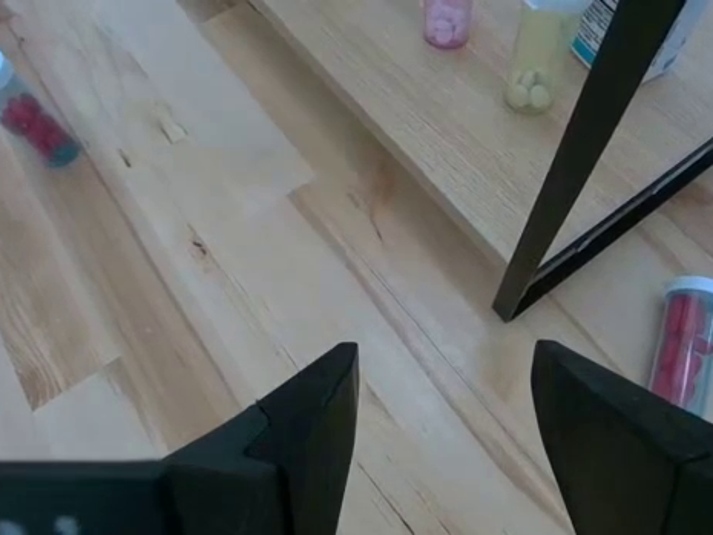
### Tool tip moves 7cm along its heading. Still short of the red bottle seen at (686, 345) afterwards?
Yes.

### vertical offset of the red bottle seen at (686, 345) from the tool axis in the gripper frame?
Down 4.9cm.

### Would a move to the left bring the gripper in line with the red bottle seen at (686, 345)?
No.

